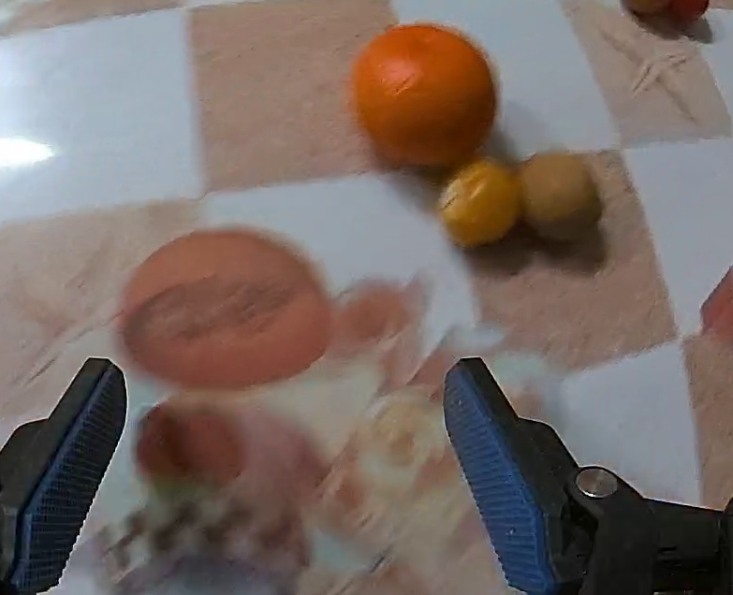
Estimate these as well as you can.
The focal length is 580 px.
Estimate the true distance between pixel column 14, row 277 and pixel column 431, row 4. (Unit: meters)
Approximately 0.151 m.
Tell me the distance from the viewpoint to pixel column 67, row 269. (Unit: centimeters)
Approximately 13.1 cm.
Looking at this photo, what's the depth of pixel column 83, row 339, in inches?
Approximately 5.1 in.
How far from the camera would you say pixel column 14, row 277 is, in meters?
Approximately 0.128 m.
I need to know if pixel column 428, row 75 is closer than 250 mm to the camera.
Yes.
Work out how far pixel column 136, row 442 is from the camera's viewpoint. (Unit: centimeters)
Approximately 12.7 cm.
